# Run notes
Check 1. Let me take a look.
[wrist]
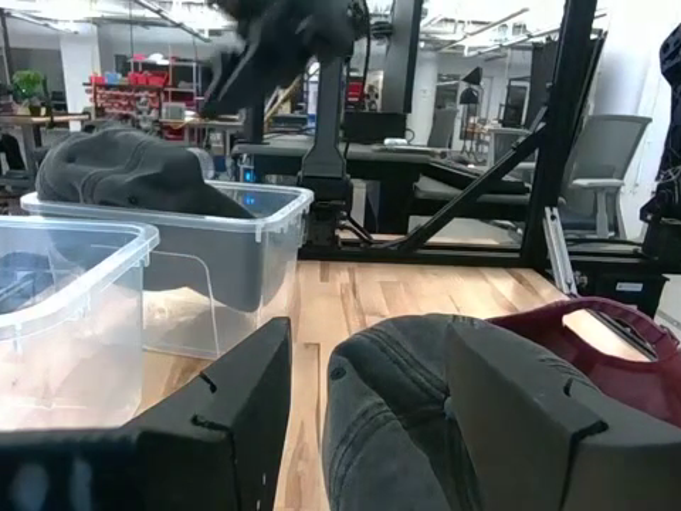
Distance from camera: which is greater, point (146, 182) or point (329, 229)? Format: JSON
{"estimate": "point (329, 229)"}
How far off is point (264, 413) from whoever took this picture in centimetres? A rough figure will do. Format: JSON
{"estimate_cm": 7}
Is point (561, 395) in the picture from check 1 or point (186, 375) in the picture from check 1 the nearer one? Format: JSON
{"estimate": "point (561, 395) in the picture from check 1"}
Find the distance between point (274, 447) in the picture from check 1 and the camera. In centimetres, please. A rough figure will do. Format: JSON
{"estimate_cm": 8}
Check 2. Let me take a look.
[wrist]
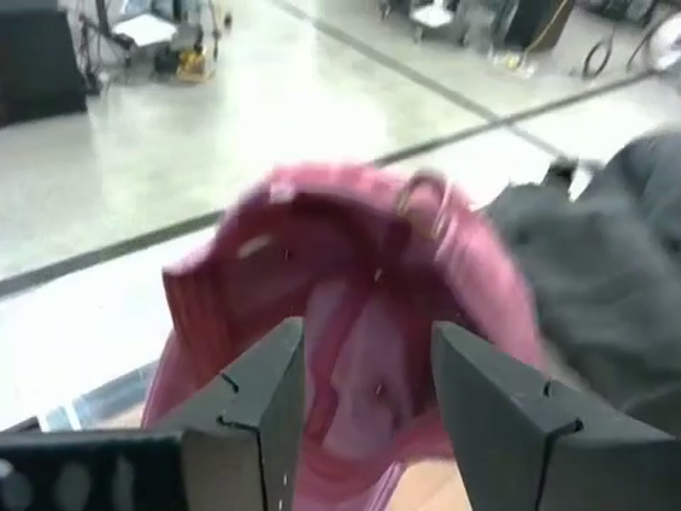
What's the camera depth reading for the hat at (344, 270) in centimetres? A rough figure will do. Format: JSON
{"estimate_cm": 26}
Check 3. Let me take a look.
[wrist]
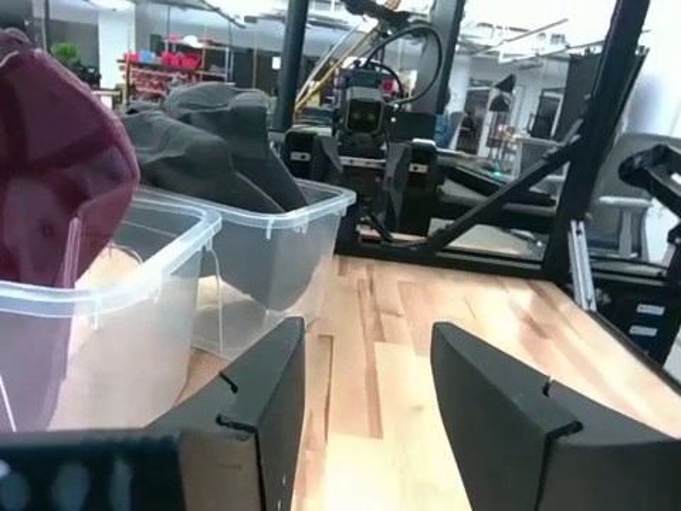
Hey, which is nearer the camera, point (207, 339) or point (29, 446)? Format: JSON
{"estimate": "point (29, 446)"}
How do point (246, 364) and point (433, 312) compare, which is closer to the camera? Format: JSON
{"estimate": "point (246, 364)"}
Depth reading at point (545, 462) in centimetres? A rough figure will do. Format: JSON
{"estimate_cm": 6}
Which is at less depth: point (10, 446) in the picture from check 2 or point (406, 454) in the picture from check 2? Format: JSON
{"estimate": "point (10, 446) in the picture from check 2"}
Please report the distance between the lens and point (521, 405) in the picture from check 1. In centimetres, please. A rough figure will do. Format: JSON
{"estimate_cm": 7}
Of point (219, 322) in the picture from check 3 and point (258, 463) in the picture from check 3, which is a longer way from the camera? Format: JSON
{"estimate": "point (219, 322) in the picture from check 3"}
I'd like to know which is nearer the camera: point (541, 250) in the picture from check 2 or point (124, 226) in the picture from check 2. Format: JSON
{"estimate": "point (541, 250) in the picture from check 2"}
